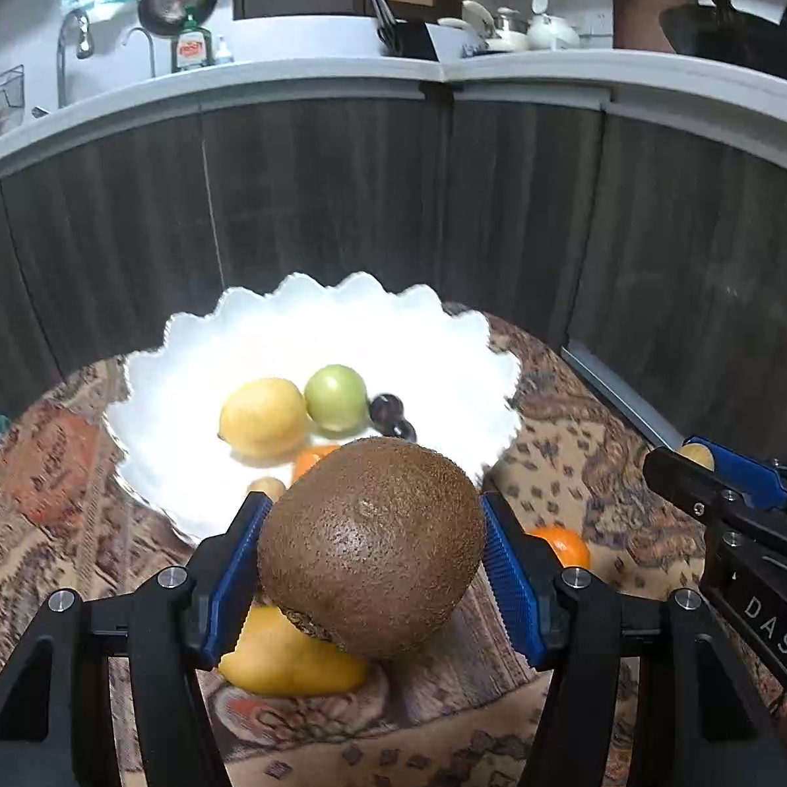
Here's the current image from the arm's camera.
Q: Which way should the yellow fruit located at (262, 418) slide to get closer to the centre of the photo, left or right?
A: right
Q: Would cropping away the left half of the photo leave the yellow fruit located at (262, 418) in it?
A: no
